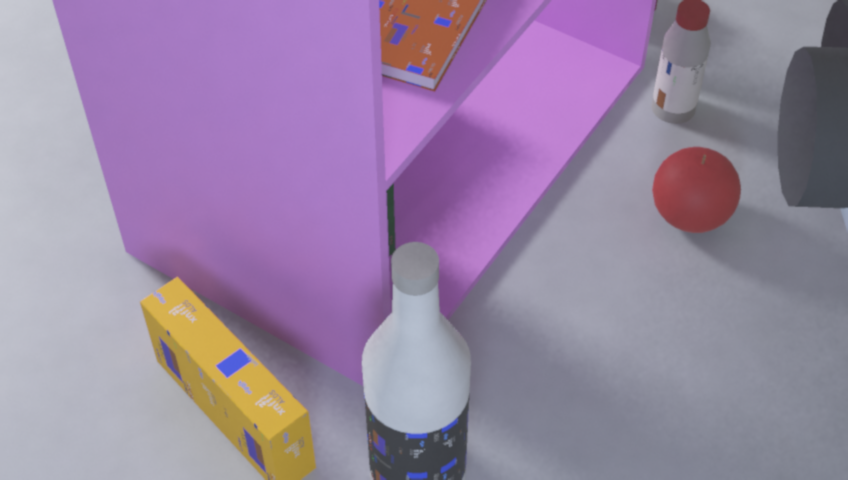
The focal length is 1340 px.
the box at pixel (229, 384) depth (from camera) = 40.7 inches
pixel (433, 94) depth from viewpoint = 38.3 inches
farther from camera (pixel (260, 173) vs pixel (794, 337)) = Pixel (794, 337)
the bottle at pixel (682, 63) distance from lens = 49.6 inches
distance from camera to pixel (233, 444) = 43.4 inches
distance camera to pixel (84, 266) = 48.0 inches
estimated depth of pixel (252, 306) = 45.5 inches
